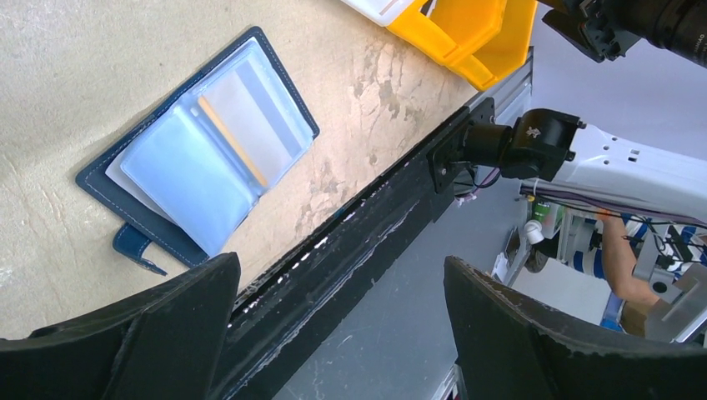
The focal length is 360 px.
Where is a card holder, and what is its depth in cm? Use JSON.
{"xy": [183, 177], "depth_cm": 23.4}
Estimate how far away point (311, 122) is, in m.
0.319
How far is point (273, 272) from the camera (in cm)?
33.2
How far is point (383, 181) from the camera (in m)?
0.432
